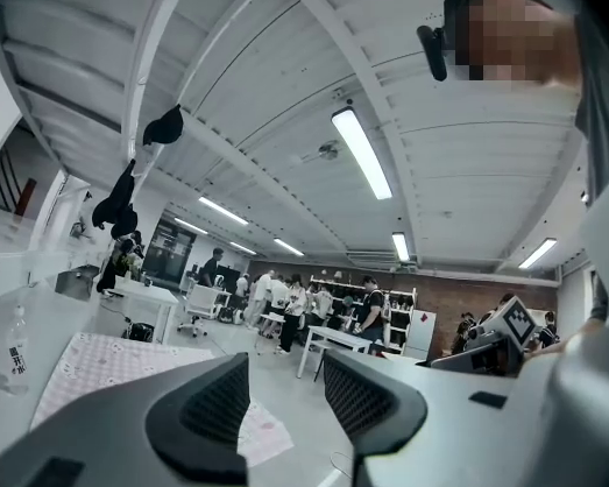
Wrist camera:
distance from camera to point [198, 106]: 5.5 feet
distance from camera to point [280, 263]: 16.1 feet
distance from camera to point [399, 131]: 5.2 feet
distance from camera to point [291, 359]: 8.9 feet
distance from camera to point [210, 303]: 8.4 feet
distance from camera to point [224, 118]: 6.1 feet
